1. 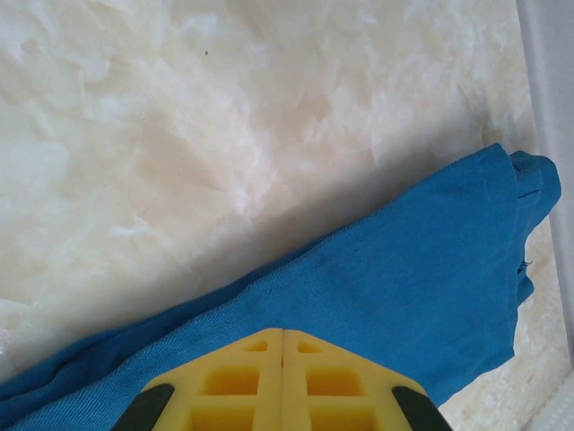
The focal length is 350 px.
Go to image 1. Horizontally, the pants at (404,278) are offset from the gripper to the right.
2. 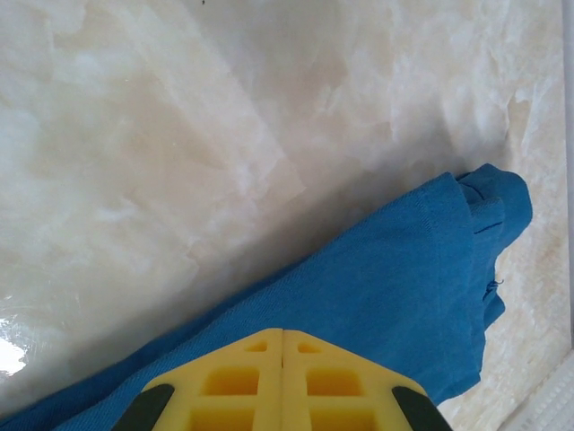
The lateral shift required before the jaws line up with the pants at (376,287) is 57mm to the right.
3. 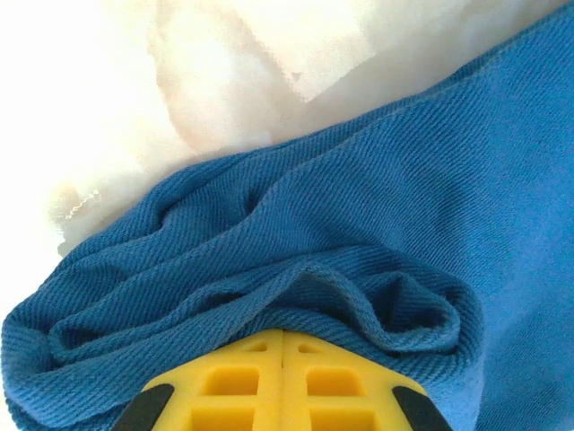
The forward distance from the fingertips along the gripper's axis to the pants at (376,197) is 24mm.
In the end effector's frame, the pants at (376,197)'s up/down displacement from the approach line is 33mm up.
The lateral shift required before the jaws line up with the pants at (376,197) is 26mm to the right.
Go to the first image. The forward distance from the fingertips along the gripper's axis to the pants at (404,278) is 125mm.
